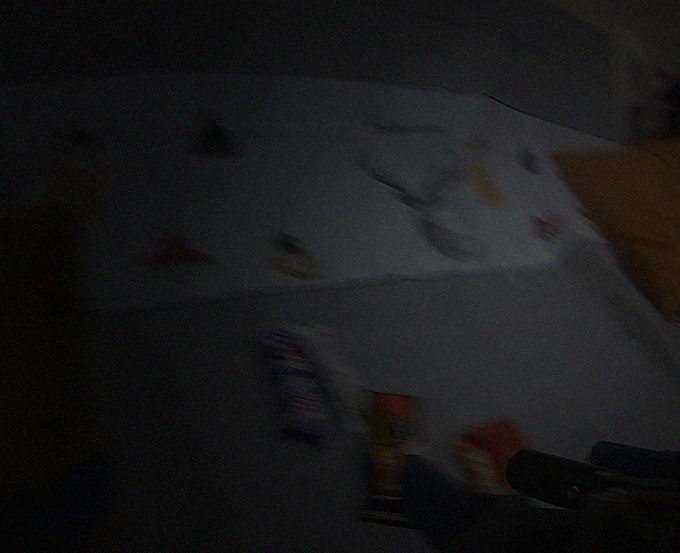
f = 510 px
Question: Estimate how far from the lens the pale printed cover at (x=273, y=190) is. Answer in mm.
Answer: 623 mm.

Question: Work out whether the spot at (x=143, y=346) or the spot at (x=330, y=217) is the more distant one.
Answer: The spot at (x=330, y=217).

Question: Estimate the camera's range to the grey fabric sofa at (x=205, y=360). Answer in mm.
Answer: 426 mm.

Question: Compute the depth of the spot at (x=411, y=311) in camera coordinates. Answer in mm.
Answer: 563 mm.

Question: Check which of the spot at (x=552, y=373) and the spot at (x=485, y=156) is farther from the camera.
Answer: The spot at (x=485, y=156).

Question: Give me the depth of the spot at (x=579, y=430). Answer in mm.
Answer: 447 mm.

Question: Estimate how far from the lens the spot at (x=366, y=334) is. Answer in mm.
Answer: 508 mm.

